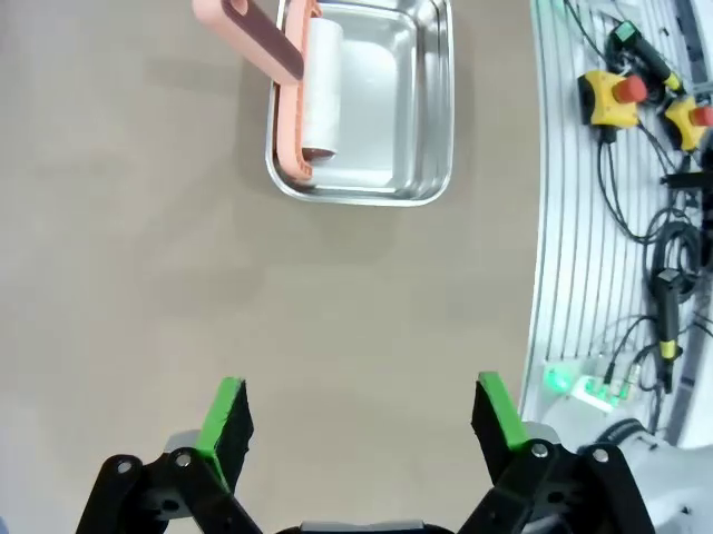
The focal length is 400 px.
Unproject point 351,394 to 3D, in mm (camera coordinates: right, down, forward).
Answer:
(-4, 105, 339)

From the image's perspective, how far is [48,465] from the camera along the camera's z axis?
0.289 metres

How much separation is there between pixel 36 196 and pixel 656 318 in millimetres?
891

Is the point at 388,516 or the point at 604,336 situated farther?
the point at 604,336

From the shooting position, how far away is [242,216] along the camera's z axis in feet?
0.997

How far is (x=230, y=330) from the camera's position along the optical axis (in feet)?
1.025

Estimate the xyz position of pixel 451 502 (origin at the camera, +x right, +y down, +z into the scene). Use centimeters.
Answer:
(10.3, 24.6, 37.8)

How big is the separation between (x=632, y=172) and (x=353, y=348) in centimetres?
55.3

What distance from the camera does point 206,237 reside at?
30.0 cm

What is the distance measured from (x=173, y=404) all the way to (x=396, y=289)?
21.5 cm

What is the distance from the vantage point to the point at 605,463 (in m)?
0.083

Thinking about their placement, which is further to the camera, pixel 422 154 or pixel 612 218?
pixel 612 218

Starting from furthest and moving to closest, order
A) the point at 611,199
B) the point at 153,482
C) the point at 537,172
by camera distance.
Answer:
the point at 611,199, the point at 537,172, the point at 153,482

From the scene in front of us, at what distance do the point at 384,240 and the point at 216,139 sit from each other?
158mm

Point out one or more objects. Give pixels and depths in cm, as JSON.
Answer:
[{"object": "pan", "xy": [391, 111], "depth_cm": 31.5}]

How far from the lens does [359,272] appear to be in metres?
0.328

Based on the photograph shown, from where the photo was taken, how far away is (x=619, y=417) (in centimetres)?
45.8

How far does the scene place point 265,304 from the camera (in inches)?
12.43
